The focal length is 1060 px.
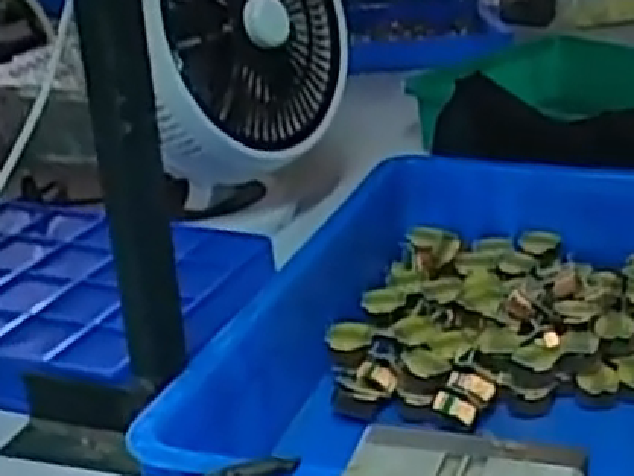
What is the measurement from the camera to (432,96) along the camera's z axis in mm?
1102

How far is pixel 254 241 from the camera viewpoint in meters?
0.854

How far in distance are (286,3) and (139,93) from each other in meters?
0.381

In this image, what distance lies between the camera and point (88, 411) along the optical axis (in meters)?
0.697

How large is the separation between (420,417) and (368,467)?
245 millimetres

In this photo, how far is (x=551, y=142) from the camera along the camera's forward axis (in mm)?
923

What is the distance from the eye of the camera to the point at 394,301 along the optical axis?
727mm

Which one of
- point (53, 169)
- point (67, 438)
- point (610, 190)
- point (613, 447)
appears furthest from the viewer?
point (53, 169)

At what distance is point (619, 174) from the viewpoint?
2.554 feet

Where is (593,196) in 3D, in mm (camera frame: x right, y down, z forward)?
(208, -32, 781)

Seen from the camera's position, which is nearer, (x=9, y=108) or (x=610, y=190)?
(x=610, y=190)

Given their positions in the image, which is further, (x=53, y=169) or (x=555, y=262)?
(x=53, y=169)

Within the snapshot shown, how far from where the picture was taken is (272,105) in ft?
3.029

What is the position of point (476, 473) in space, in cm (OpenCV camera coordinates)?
(6.0, 8.9, 39.3)

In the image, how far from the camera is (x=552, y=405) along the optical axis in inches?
25.38

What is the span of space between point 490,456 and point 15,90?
2.827ft

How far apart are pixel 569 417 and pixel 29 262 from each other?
0.432 meters

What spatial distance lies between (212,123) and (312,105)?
0.123 metres

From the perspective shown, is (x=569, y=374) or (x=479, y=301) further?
(x=479, y=301)

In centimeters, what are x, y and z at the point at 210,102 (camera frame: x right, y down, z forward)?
(-7.9, -10.4, 86.9)

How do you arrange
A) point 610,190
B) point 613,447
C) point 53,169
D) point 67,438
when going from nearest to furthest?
point 613,447
point 67,438
point 610,190
point 53,169

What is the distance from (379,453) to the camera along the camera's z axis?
1.347 feet

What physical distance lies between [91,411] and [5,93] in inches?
21.74
